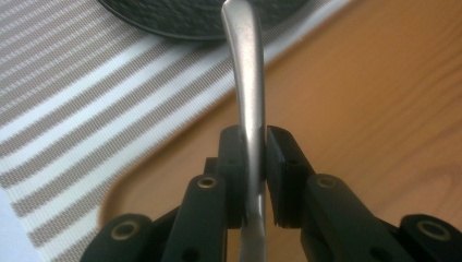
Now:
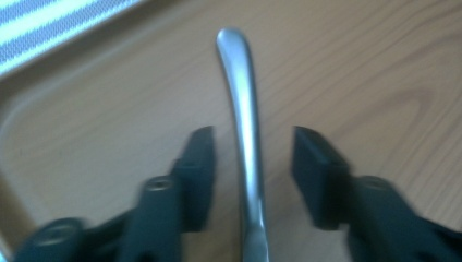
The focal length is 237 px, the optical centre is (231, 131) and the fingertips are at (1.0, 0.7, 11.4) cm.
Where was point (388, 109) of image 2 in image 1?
[422, 184]
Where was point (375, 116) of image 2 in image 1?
[410, 191]
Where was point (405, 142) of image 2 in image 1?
[438, 215]
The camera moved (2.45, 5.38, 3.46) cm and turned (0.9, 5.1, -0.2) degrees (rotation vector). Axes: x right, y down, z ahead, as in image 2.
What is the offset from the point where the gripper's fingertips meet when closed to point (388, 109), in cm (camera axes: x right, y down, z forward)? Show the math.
Same point in image 1: (422, 184)
Lens distortion: small
Without the rotation = (422, 184) rotated by (-0.9, -5.1, 0.2) degrees = (390, 185)
Disparity in y = 185 - 109 = 76 px
Pixels from centre = 185 - 131 = 54 px
Depth = (focal length * move down - pixels from centre * move ahead) / disparity = (237 * 5.38 - 54 * 3.46) / 76 = (1275.06 - 186.84) / 76 = 1088.22 / 76 = 14.3 cm
Right of the camera = (x - centre x) * depth / focal length = (388 - 231) * 14.3 / 237 = 9.5 cm
Down from the camera = (y - centre y) * depth / focal length = (109 - 131) * 14.3 / 237 = -1.3 cm
Offset = (right, down, depth) - fingertips = (9.5, -1.3, 14.3) - (1.0, 0.7, 11.4) = (8.5, -2.0, 2.9) cm
Between the fingers? no
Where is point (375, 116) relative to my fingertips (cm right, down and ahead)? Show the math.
Same point in image 1: (410, 191)
Lens distortion: small
Without the rotation = (410, 191) rotated by (-0.9, -5.1, 0.2) degrees = (379, 192)
Disparity in y = 192 - 116 = 76 px
Pixels from centre = 192 - 131 = 61 px
Depth = (focal length * move down - pixels from centre * move ahead) / disparity = (237 * 5.38 - 61 * 3.46) / 76 = (1275.06 - 211.06) / 76 = 1064 / 76 = 14.0 cm
Right of the camera = (x - centre x) * depth / focal length = (375 - 231) * 14.0 / 237 = 8.5 cm
Down from the camera = (y - centre y) * depth / focal length = (116 - 131) * 14.0 / 237 = -0.9 cm
Offset = (right, down, depth) - fingertips = (8.5, -0.9, 14.0) - (1.0, 0.7, 11.4) = (7.5, -1.6, 2.6) cm
Between the fingers? no
